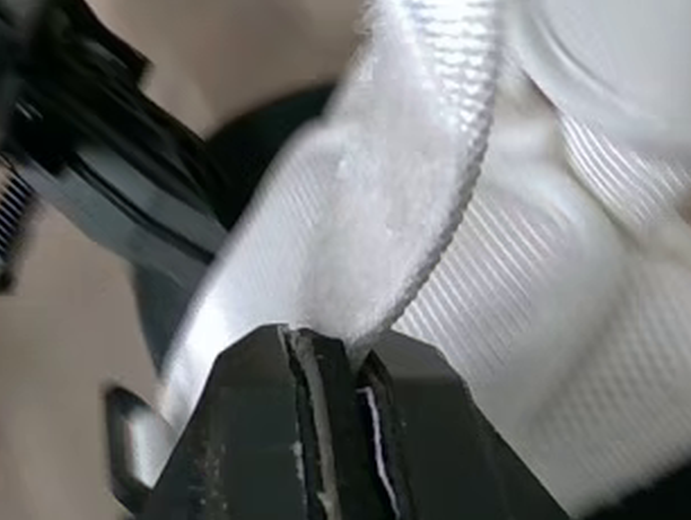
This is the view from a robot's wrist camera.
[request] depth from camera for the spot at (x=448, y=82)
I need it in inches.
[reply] 2.7 inches
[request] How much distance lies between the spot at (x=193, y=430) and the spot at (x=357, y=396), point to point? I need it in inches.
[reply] 0.6 inches
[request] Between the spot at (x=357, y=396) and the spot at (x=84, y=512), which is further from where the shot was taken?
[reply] the spot at (x=84, y=512)
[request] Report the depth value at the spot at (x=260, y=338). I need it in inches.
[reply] 3.2 inches
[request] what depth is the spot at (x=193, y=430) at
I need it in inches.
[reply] 2.7 inches
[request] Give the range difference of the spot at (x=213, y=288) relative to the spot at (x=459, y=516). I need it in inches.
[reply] 5.0 inches
